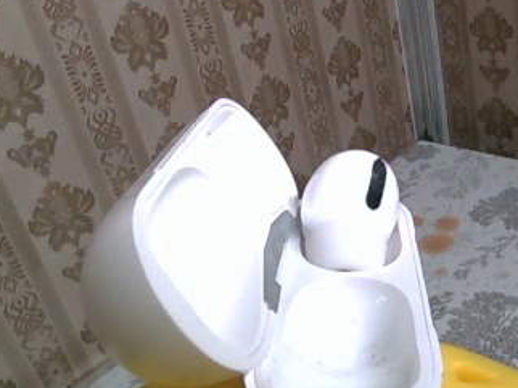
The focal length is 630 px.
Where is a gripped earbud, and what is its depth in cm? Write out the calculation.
Pixel: (351, 197)
Opposite edges: (301, 210), (396, 210)
Size in the image = 396 − 301 = 95 px
Real size ≈ 1.5 cm
Distance = focal length × real size ÷ size in the image = 630 × 1.5 ÷ 95 = 9.9 cm
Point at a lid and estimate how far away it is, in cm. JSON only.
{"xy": [172, 272], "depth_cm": 6.0}
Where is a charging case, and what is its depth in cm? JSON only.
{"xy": [201, 288], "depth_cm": 6.4}
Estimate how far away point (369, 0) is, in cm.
88.7
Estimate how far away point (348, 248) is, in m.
0.090
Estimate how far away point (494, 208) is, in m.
0.769
